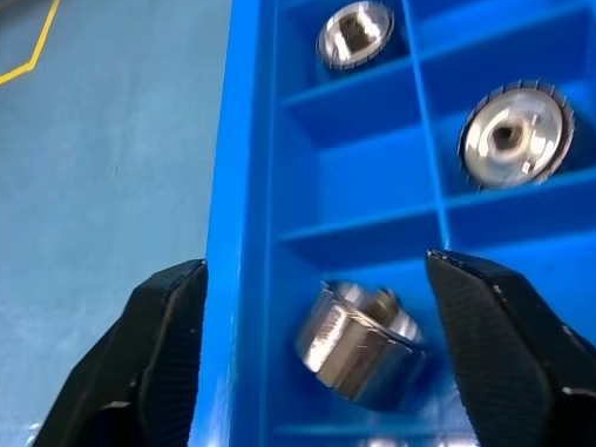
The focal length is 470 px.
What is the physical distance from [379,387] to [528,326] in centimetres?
7.1

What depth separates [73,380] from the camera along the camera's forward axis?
6.6cm

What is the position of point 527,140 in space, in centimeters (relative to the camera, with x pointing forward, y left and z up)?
(14.2, -6.9, 2.5)

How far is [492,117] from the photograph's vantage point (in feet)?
0.49

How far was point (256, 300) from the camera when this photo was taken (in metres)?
0.14

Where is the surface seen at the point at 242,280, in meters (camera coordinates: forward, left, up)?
(0.132, 0.016, -0.016)

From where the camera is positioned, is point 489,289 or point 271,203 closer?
point 489,289

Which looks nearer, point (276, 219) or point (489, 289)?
point (489, 289)

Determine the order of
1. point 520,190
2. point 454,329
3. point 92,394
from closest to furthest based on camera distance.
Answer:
1. point 92,394
2. point 454,329
3. point 520,190

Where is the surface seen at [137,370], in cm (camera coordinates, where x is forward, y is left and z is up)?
(6.6, 2.3, -2.1)

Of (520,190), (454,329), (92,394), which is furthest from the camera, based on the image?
(520,190)

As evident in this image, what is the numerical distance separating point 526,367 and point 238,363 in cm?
7.5

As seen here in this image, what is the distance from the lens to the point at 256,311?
135 millimetres

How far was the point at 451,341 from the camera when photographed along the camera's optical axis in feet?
0.33

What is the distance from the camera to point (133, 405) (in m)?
0.06

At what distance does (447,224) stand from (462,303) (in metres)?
0.05

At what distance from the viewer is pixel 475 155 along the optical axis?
0.15 metres

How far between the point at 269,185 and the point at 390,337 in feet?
0.20

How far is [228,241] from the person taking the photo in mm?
138

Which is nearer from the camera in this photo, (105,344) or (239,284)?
(105,344)

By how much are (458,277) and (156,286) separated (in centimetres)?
5.7

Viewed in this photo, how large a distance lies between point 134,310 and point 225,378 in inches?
2.02

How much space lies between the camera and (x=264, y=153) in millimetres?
155
